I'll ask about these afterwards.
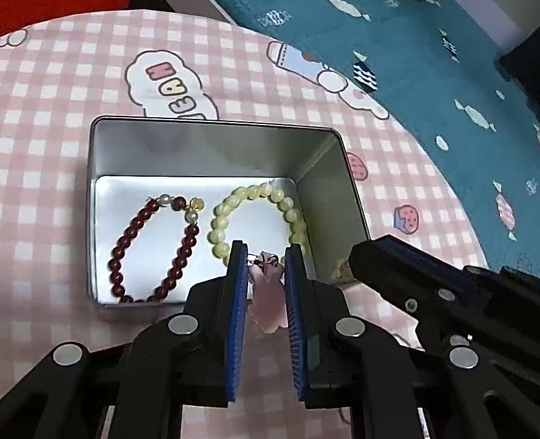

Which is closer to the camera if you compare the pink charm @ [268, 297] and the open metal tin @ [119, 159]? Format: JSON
{"answer": "pink charm"}
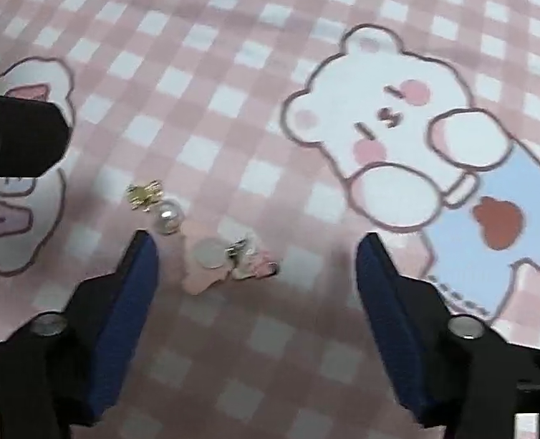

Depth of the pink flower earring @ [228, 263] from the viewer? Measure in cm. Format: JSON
{"answer_cm": 14}
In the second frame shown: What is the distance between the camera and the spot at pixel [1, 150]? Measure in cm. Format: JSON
{"answer_cm": 8}
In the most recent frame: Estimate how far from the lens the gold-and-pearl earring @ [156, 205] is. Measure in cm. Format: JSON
{"answer_cm": 15}
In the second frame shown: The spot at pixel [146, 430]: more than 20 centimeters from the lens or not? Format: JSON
{"answer": false}
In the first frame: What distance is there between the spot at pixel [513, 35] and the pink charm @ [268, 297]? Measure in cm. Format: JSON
{"answer_cm": 171}
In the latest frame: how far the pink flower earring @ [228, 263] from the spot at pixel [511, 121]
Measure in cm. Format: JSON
{"answer_cm": 12}
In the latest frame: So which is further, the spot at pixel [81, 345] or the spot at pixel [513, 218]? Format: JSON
{"answer": "spot at pixel [513, 218]"}
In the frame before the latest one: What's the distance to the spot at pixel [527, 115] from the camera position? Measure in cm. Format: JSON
{"answer_cm": 111}
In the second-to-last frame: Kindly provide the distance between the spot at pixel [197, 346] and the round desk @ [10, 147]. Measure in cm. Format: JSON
{"answer_cm": 21}
